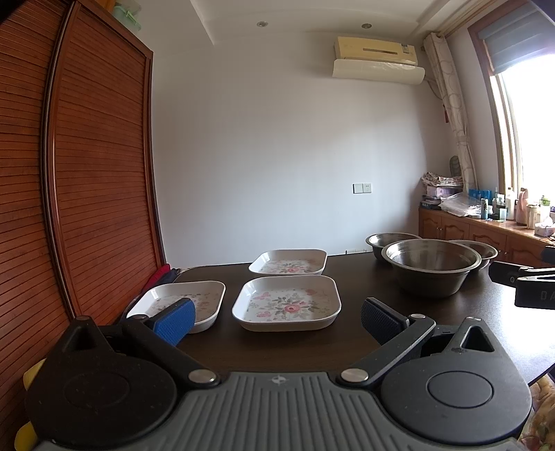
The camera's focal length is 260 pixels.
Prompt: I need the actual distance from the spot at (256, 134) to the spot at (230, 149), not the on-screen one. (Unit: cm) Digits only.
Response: 26.8

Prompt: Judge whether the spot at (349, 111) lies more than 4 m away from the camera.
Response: no

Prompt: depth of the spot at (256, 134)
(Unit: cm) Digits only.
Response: 213.2

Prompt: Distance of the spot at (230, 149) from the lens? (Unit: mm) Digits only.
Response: 2167

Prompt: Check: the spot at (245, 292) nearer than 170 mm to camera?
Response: no

